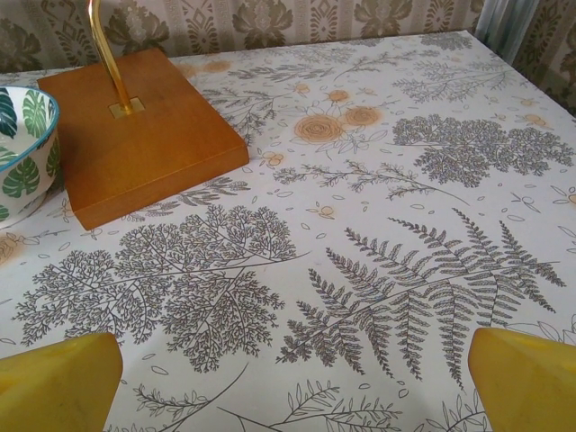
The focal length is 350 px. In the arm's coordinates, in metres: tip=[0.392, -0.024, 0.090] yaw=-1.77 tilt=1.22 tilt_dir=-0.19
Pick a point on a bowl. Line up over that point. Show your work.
Bowl: at (18, 144)
Spot straight below the gripper: (302, 425)
Offset right in the picture ~ -0.204 m
Offset up in the picture ~ 0.182 m
Picture right, in the arm's axes = (cos(yaw), sin(yaw)) = (cos(-1.77), sin(-1.77)) = (-0.198, -0.980)
Picture up, in the arm's axes = (-sin(yaw), cos(yaw)) = (0.980, -0.198)
Move = offset right * picture right + offset up * picture up = -0.204 * (-0.198, -0.980) + 0.182 * (0.980, -0.198) = (0.219, 0.164) m
Goal = tip + move = (0.392, -0.024) + (0.219, 0.164) = (0.611, 0.140) m
Distance to move = sqrt(0.219**2 + 0.164**2) = 0.274 m
Lined up already (within 0.02 m)? 0.274 >= 0.02, so no
